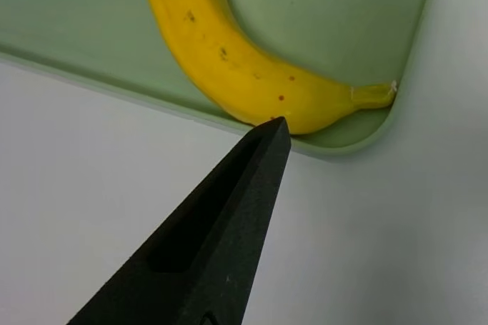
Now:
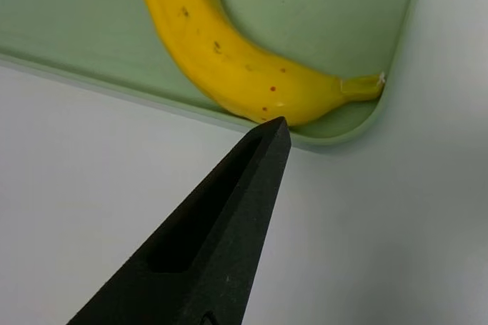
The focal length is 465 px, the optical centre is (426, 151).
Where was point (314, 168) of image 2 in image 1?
[323, 177]
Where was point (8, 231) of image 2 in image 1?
[15, 232]
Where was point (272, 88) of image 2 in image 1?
[280, 97]
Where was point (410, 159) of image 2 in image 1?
[421, 170]
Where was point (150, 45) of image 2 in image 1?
[156, 46]
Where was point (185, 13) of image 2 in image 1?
[191, 17]
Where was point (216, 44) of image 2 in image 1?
[223, 50]
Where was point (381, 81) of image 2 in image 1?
[393, 90]
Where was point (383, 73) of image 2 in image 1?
[395, 81]
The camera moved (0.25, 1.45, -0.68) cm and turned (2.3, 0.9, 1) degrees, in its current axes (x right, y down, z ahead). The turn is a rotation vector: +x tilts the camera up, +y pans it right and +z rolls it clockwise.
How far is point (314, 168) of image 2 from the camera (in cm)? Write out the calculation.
Match in image 1: (323, 177)
Lens distortion: small
Corrected for the turn = (323, 177) rotated by (-2.3, -0.9, -1) degrees = (316, 198)
Disparity in y = 198 - 168 = 30 px
Pixels from centre = 198 - 151 = 47 px
Depth = (focal length × move down - pixels from centre × move ahead) / disparity = (465 × 1.45 - 47 × (-0.68)) / 30 = (674.25 - (-31.96)) / 30 = 706.21 / 30 = 23.5 cm
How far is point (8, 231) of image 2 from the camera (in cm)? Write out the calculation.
Match in image 1: (15, 232)
Lens distortion: too large to triangulate
Depth ≈ 24.8 cm
